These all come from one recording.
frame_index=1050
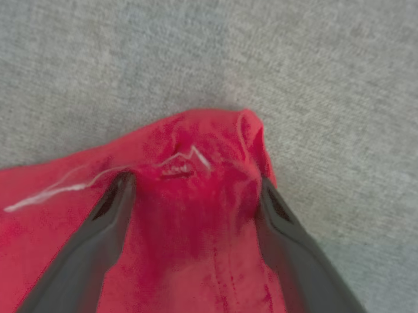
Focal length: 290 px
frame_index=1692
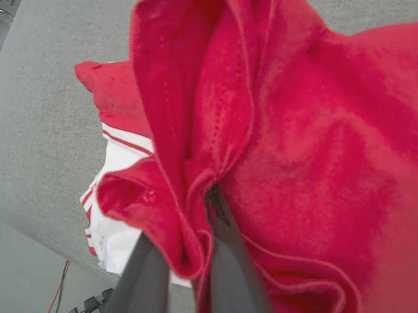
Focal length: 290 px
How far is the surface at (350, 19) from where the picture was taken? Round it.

It's 7 inches away.

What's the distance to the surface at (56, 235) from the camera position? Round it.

Maybe 12 inches.

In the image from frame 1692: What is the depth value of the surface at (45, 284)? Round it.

The camera is 42 inches from the surface at (45, 284).

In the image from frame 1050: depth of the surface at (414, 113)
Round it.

Maybe 4 inches.

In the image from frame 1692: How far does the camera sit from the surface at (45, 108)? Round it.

Estimated at 13 inches.

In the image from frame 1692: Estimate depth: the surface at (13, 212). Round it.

Looks like 14 inches.

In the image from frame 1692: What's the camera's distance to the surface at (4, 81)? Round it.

About 17 inches.

